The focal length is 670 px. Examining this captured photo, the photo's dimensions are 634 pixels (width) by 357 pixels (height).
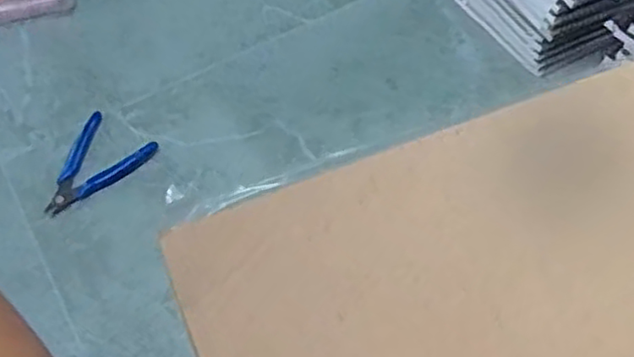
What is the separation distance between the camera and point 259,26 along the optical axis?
31.67 inches

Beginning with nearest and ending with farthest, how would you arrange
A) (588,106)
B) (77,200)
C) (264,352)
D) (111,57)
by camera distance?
(264,352)
(588,106)
(77,200)
(111,57)

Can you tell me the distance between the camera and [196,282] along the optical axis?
0.233m

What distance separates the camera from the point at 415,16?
832mm

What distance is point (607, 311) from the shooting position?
0.821 ft

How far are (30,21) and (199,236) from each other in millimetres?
725

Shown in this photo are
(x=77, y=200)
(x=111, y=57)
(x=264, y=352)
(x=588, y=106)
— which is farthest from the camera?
(x=111, y=57)

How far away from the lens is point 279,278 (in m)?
0.238

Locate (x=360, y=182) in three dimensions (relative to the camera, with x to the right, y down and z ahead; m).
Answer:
(0.016, 0.002, 0.252)

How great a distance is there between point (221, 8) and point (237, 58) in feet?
0.291

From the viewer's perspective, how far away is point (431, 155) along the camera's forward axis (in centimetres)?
25.7

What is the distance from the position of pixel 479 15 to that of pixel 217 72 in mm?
318

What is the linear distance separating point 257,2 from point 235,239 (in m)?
0.647

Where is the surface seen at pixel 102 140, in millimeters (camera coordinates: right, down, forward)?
(-235, -42, 719)

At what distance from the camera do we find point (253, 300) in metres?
0.235

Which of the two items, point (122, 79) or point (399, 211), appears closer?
point (399, 211)

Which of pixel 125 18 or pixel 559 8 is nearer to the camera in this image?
pixel 559 8

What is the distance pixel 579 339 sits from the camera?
0.808 feet

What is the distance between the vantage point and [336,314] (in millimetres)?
239

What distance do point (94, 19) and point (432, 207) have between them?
69.7 centimetres

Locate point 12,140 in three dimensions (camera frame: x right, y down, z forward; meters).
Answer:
(-0.343, -0.044, 0.731)

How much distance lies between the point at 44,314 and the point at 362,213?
46.2cm

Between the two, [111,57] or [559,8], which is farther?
[111,57]
